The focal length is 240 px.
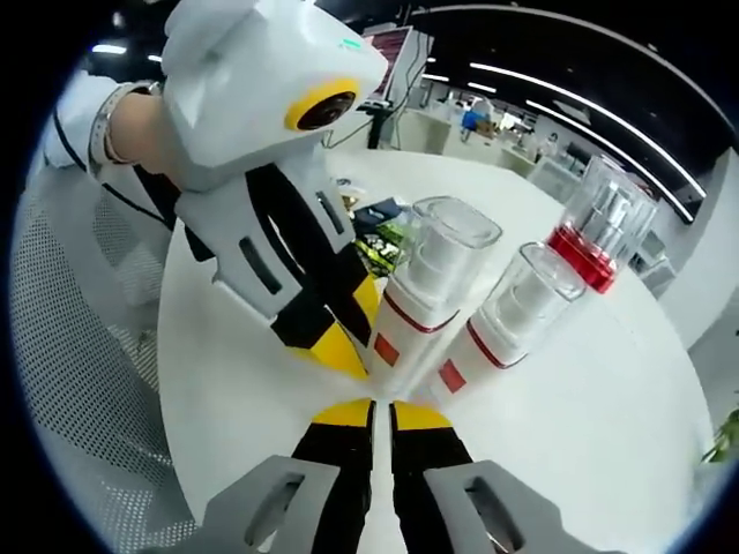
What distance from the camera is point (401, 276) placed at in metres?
0.10

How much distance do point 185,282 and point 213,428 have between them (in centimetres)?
14.2

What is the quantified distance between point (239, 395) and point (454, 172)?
0.64m

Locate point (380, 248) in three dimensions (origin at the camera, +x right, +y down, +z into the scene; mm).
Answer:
(-2, -42, 256)

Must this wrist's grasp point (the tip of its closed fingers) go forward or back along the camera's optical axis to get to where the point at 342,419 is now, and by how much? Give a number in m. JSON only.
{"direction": "back", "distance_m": 0.045}

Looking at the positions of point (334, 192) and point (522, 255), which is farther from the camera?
point (334, 192)

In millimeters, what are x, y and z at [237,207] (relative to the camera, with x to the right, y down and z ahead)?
(-58, -33, 82)

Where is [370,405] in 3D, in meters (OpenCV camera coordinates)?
(-0.006, 0.053, 0.103)

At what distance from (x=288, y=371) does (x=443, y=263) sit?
0.12 m

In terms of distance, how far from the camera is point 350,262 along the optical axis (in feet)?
0.45

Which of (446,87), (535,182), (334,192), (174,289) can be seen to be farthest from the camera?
(446,87)

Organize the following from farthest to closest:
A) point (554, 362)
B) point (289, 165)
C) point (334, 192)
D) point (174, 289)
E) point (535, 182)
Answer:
point (535, 182) > point (554, 362) > point (174, 289) > point (334, 192) > point (289, 165)

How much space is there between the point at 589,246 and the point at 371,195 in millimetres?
325

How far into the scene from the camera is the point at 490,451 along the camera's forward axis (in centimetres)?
13.1

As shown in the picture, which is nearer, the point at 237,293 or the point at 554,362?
the point at 237,293

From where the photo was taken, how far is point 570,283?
67 millimetres

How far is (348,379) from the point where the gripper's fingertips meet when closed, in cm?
4.4

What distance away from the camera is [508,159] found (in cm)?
205.3

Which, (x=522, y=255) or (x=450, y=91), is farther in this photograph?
(x=450, y=91)

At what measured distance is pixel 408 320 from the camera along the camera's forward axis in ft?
0.32

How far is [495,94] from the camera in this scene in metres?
3.60

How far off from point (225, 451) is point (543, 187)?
6.404 feet

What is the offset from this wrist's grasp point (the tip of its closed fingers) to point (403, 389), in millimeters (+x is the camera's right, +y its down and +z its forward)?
(2, 11, 25)

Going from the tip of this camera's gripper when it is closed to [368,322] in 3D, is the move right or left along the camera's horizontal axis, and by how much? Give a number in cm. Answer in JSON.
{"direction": "left", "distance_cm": 1.9}

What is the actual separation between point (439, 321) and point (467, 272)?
0.90 inches

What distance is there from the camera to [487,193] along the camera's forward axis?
0.51 metres

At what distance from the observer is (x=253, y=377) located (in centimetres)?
13.9
